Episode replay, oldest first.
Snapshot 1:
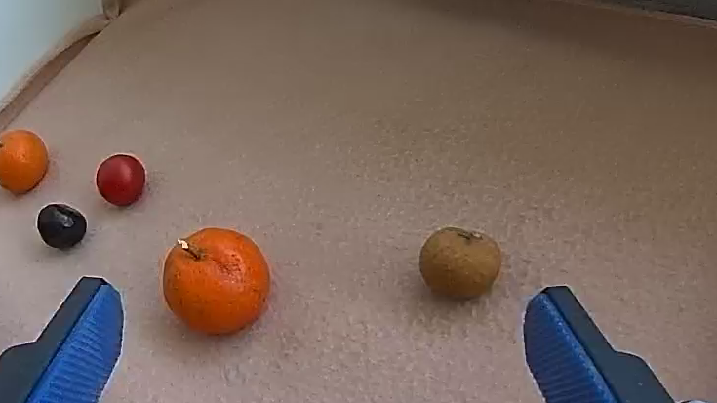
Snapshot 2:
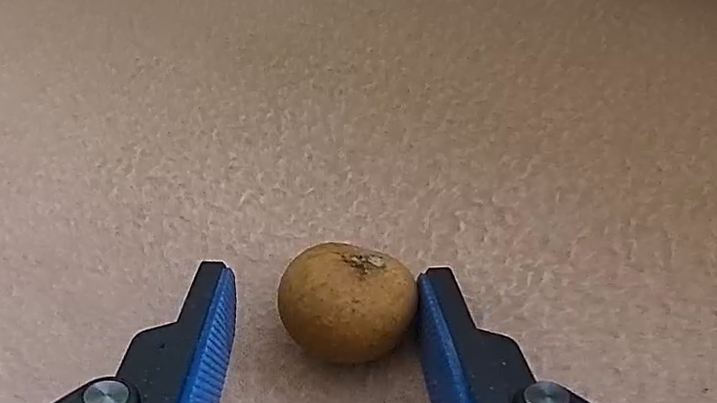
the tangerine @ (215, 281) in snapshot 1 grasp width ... 4 centimetres
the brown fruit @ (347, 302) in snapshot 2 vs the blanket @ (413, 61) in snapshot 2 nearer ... the brown fruit
